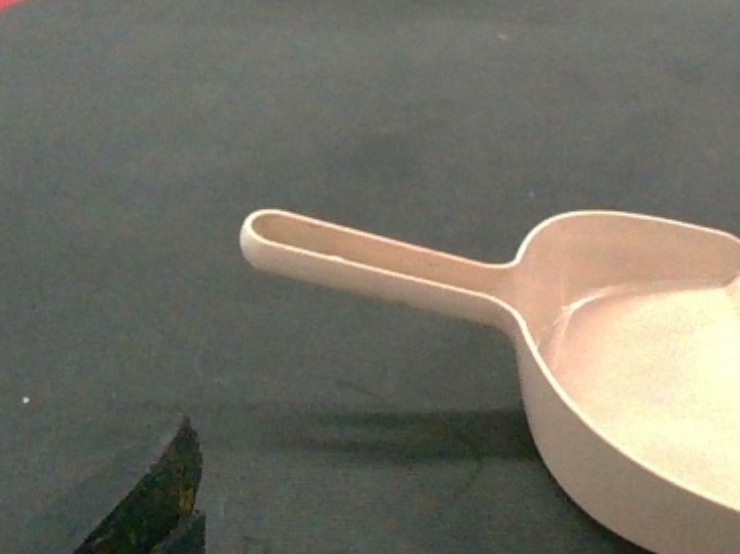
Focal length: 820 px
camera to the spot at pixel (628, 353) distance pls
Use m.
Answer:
0.427 m
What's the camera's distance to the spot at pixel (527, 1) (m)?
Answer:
1.101 m
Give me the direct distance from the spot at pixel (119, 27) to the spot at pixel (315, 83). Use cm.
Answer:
31.2 cm
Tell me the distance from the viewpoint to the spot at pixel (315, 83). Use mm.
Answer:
829 mm
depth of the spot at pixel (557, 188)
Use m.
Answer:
0.624 m
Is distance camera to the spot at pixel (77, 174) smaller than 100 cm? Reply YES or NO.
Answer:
YES
